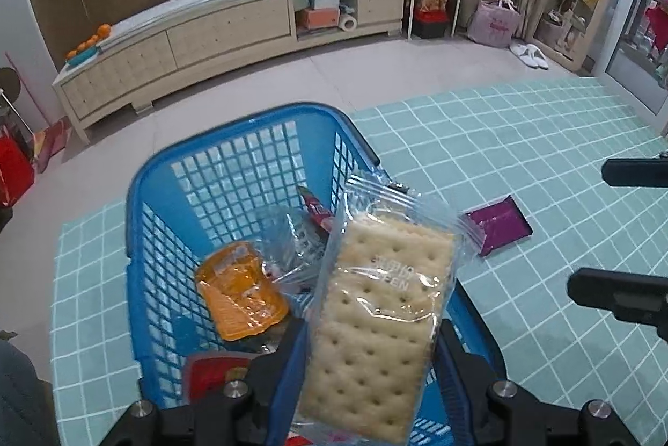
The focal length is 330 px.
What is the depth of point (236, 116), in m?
1.120
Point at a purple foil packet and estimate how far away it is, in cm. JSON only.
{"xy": [504, 224], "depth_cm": 33.5}
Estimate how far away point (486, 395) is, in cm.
7.5
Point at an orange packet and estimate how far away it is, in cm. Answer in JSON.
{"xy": [244, 302], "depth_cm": 24.0}
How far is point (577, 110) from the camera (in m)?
0.492
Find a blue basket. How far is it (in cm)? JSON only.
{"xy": [194, 198], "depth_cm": 25.5}
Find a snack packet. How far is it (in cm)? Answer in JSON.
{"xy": [394, 256], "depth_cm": 11.6}
